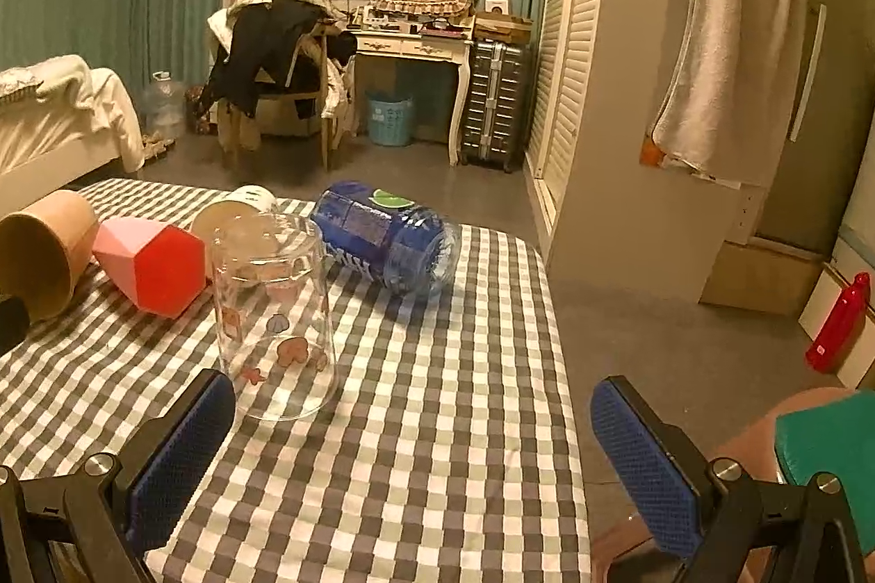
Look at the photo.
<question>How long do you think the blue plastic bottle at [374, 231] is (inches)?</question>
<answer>5.0 inches</answer>
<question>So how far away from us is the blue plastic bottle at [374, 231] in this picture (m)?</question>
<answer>0.308 metres</answer>
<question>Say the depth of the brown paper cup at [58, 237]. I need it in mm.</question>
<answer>225 millimetres</answer>
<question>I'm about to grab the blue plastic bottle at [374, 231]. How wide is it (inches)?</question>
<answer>2.5 inches</answer>
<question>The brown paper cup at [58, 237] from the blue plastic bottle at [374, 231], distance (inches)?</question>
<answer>9.4 inches</answer>
